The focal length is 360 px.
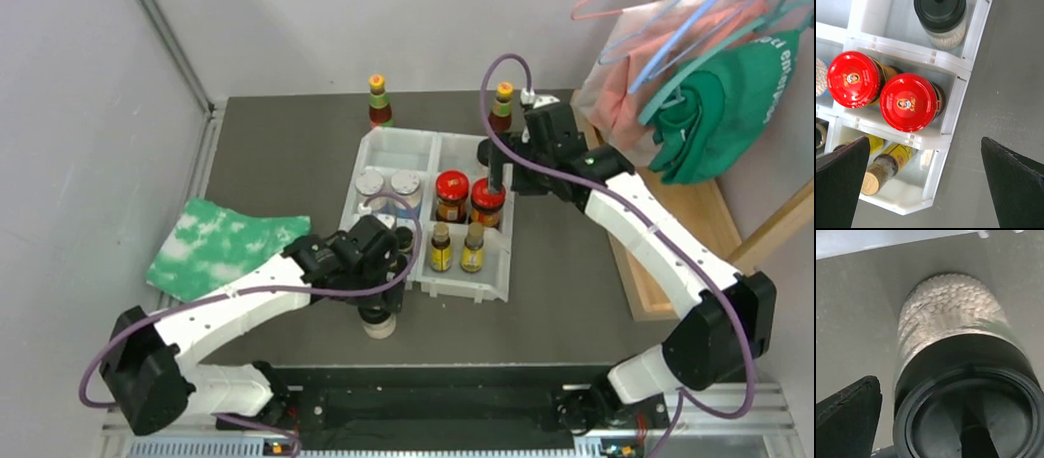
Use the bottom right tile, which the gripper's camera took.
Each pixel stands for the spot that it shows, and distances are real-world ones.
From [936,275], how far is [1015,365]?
0.346 ft

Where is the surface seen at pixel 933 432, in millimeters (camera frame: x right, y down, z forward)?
(1, 33, 136)

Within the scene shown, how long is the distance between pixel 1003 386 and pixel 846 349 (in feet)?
0.451

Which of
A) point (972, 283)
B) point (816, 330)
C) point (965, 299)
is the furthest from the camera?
point (816, 330)

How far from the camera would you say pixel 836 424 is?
108mm

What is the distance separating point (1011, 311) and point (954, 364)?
4.58 inches

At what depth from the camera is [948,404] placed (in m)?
0.131

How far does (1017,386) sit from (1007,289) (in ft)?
0.359

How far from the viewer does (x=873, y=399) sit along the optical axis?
143 mm

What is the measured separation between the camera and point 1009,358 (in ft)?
0.437

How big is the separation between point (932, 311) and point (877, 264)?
5.7cm

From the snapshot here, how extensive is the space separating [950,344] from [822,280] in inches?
4.46

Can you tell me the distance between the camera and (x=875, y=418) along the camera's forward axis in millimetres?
147

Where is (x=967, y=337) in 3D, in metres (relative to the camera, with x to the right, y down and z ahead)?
(0.015, -0.003, 0.142)

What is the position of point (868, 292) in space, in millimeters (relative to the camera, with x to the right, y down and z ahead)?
(-37, -31, 224)

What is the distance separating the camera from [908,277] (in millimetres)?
221

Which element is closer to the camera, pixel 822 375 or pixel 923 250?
pixel 923 250

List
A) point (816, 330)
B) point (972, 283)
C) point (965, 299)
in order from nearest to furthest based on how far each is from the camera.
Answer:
point (965, 299), point (972, 283), point (816, 330)

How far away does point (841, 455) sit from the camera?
0.112m

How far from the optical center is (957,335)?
0.473 ft

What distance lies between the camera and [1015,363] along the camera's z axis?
13.2cm

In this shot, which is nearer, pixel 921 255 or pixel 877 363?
pixel 921 255

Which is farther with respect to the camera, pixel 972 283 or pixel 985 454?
pixel 972 283
